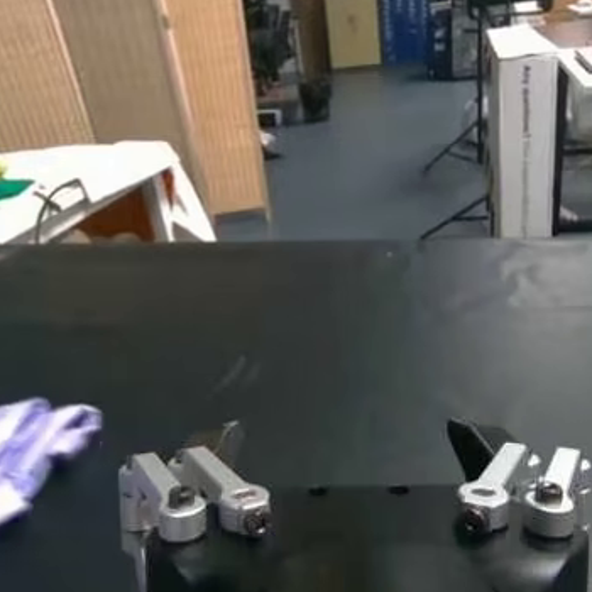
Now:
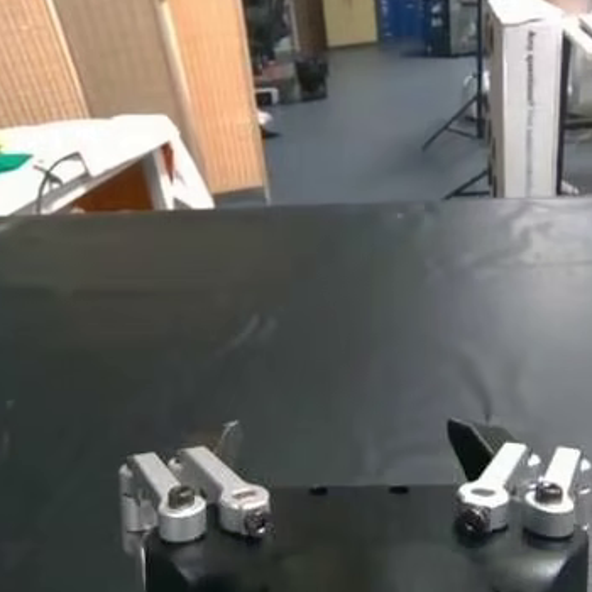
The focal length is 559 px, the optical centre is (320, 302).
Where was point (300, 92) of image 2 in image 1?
[303, 113]
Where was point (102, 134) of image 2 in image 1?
[103, 160]
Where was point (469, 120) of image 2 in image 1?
[470, 145]
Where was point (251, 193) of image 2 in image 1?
[252, 214]
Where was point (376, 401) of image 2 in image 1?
[357, 452]
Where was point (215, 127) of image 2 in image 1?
[218, 149]
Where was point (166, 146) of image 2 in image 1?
[166, 172]
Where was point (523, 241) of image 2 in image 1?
[510, 284]
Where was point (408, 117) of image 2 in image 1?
[410, 140]
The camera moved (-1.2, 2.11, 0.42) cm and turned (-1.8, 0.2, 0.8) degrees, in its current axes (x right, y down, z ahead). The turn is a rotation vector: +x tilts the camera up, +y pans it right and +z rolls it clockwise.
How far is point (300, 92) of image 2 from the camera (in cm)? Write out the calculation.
In image 1: (303, 113)
Lens distortion: small
Without the rotation = (303, 113) rotated by (1.8, -0.2, -0.8) degrees = (298, 93)
Parallax in x = 298 - 300 = -2 px, too small to triangulate
Depth ≈ 490.9 cm
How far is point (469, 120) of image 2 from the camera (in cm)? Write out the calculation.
In image 1: (470, 145)
Lens distortion: small
Without the rotation = (470, 145) rotated by (1.8, -0.2, -0.8) degrees = (467, 124)
Parallax in y = 124 - 120 = 4 px, too small to triangulate
Depth ≈ 362.2 cm
